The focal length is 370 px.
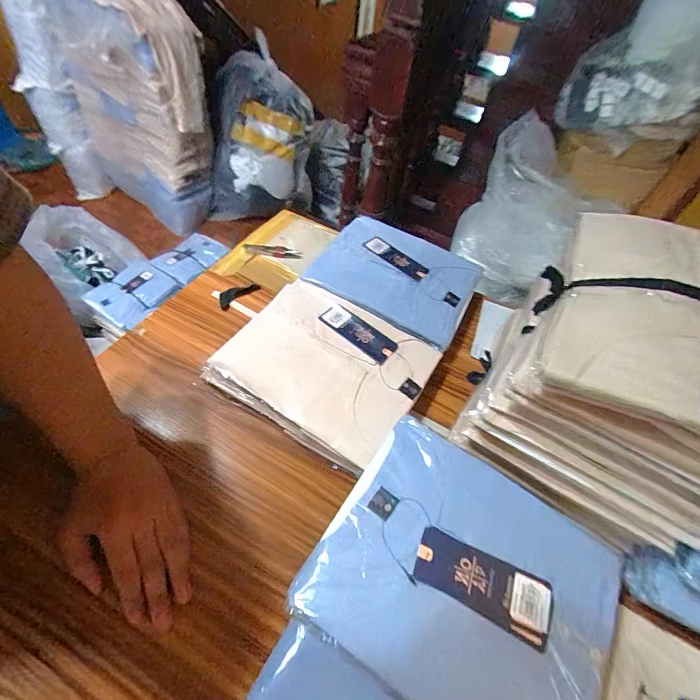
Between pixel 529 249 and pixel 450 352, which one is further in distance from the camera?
pixel 529 249

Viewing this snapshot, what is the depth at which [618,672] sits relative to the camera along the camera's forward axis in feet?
1.13

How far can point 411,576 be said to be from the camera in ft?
1.05

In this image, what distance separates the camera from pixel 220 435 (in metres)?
0.47

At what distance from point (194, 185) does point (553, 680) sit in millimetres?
2009

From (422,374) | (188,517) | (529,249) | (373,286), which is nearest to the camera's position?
(188,517)

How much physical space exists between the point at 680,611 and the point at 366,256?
568 millimetres

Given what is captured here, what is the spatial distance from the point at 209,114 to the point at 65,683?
1.82 meters

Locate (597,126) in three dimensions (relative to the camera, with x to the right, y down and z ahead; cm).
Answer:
(79.3, -71.4, 119.0)

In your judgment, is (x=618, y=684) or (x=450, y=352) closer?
(x=618, y=684)

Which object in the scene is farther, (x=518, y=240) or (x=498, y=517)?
(x=518, y=240)

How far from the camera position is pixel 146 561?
0.37 meters

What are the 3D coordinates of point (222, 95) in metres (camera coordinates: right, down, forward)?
(-0.534, -1.063, 1.554)

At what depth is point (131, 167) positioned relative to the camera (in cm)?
176.6

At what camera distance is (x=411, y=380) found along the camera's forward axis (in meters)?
0.50

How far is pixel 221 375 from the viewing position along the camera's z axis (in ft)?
1.61

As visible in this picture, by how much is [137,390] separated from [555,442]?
497mm

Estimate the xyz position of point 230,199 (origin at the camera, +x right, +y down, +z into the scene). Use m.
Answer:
(-0.594, -0.746, 1.844)

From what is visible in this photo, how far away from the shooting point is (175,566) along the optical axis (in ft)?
1.23

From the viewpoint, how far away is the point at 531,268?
3.921 feet

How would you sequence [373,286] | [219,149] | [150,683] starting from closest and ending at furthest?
1. [150,683]
2. [373,286]
3. [219,149]

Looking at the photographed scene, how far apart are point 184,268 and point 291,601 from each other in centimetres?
134.0

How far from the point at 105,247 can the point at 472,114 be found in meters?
1.79
